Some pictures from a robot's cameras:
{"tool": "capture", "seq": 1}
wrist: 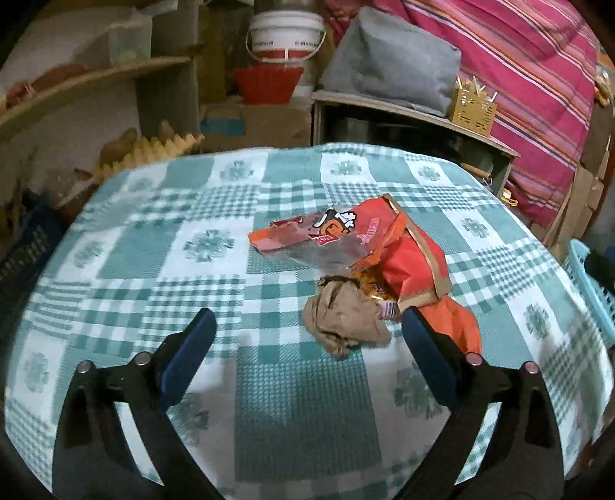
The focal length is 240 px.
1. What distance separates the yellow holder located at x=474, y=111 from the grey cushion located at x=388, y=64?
330 millimetres
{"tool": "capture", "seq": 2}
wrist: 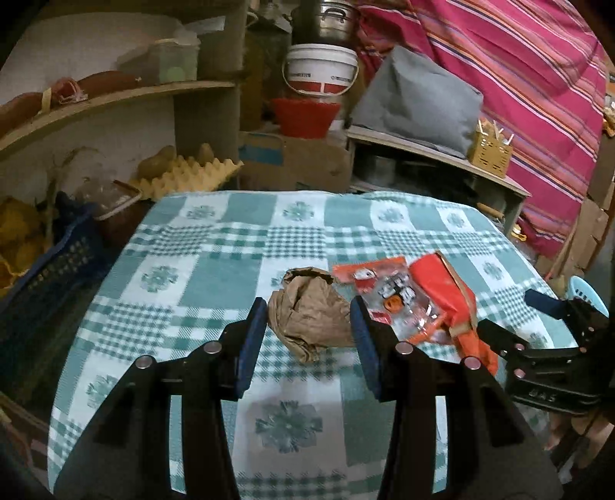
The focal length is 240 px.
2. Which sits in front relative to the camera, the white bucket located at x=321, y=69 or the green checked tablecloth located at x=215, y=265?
the green checked tablecloth
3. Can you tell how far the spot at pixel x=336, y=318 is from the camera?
107 millimetres
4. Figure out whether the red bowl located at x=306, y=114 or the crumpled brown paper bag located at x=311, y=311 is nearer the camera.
the crumpled brown paper bag
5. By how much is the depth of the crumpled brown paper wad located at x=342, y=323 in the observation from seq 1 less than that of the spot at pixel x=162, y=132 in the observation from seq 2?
501 millimetres
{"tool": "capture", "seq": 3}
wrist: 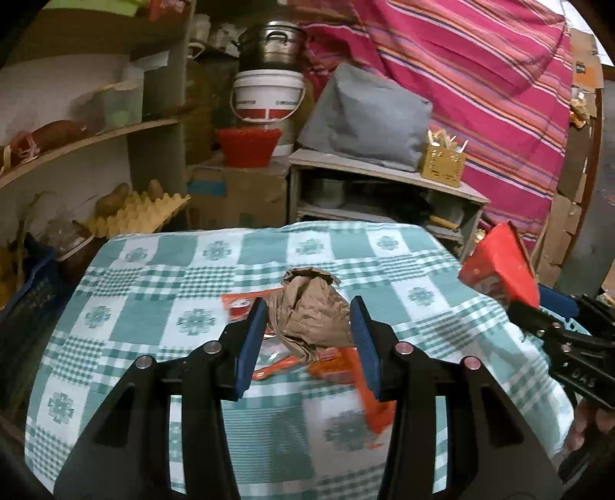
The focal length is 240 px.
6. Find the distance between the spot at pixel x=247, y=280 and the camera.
331 millimetres
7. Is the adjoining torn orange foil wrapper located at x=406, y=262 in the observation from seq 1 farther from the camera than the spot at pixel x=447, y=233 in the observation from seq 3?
nope
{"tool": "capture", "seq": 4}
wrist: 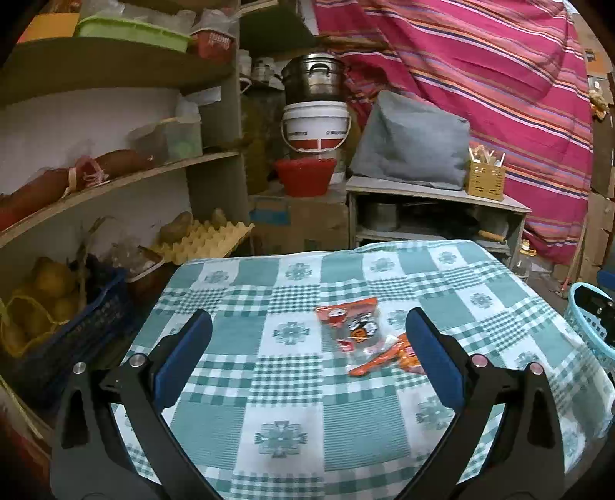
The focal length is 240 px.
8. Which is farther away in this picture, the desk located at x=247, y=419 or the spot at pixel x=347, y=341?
the spot at pixel x=347, y=341
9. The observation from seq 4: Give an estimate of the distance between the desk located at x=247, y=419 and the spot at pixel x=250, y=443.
28 millimetres
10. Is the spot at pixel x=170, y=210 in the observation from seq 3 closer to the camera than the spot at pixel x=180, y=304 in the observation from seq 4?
nope
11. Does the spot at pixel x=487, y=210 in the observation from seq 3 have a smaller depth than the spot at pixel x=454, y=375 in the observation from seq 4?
nope
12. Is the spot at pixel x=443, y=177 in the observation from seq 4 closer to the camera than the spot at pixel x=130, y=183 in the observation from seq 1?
nope
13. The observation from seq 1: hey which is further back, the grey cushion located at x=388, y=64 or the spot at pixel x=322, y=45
the spot at pixel x=322, y=45
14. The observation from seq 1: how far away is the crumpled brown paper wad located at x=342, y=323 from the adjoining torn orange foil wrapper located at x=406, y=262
64 millimetres
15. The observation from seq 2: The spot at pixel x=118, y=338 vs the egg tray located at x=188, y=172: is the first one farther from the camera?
nope
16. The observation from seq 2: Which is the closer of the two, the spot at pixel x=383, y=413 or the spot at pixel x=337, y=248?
the spot at pixel x=383, y=413
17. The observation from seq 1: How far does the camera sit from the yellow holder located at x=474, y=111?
556 millimetres
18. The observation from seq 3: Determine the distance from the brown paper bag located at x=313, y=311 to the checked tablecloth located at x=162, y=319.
242 millimetres
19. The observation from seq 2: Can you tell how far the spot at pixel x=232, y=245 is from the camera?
298 millimetres
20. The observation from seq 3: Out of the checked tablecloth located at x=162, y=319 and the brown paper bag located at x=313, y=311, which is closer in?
the brown paper bag
